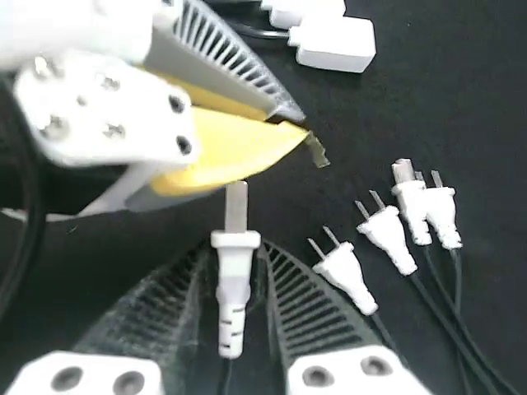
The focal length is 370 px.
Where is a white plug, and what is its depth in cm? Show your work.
Pixel: (339, 44)
Edges: (289, 38), (375, 47)
Size in pixels = √((375 − 289)² + (47 − 38)²) = 86 px
True size ≈ 5.7 cm
Distance from the camera = focal length × true size / size in pixels = 370 × 5.7 / 86 = 24.5 cm
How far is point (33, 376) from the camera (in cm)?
7.0
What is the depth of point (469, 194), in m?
0.250
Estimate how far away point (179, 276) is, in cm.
10.6
